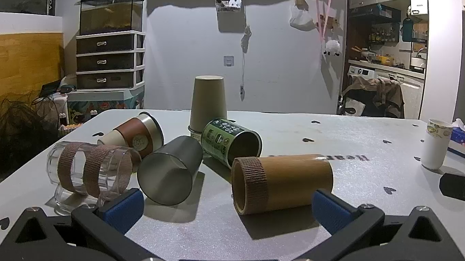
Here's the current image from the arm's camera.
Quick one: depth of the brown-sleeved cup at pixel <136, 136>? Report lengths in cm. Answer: 40.7 centimeters
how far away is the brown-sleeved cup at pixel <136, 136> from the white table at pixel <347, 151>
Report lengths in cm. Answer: 42.7 centimeters
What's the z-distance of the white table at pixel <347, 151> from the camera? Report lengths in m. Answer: 0.510 meters
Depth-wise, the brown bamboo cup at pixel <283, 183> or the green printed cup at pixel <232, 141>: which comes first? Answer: The brown bamboo cup
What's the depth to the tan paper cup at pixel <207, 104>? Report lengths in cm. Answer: 46.7 centimeters
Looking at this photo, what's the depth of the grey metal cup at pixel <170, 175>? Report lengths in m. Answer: 0.308 meters
